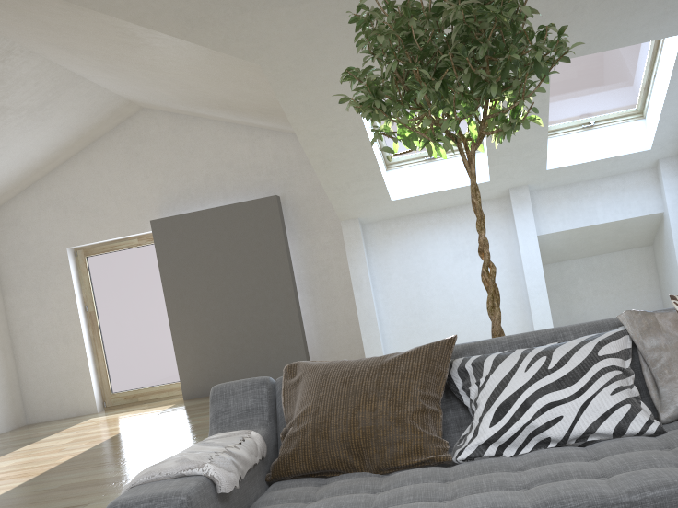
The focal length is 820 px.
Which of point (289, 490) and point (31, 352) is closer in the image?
point (289, 490)

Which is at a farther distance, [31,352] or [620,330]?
[31,352]

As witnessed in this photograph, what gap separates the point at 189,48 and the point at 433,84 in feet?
13.3

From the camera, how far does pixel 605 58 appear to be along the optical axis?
7468 millimetres

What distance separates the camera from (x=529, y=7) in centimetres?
258

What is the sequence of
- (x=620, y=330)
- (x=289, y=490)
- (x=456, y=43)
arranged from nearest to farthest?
(x=289, y=490) → (x=620, y=330) → (x=456, y=43)

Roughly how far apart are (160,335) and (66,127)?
2799mm

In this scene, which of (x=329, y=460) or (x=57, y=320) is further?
(x=57, y=320)

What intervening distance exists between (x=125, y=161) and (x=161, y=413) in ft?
11.2

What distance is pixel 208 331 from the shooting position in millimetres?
9963

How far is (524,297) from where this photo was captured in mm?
8837

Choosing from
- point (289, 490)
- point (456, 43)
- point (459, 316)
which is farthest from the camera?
point (459, 316)

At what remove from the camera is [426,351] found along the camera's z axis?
234cm

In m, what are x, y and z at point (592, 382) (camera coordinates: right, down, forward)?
(0.66, 0.34, 2.10)

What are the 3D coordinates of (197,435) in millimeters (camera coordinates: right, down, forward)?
(-1147, 1476, 6588)

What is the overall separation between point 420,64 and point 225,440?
1.48m

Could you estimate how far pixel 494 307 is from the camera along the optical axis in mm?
2874

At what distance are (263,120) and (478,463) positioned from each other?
7.80 meters

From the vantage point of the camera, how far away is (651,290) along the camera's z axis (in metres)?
9.43

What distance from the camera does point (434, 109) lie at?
8.69ft

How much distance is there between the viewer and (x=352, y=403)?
2.25m

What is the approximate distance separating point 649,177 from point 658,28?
2473mm

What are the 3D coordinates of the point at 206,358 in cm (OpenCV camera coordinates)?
(-161, 128, 995)
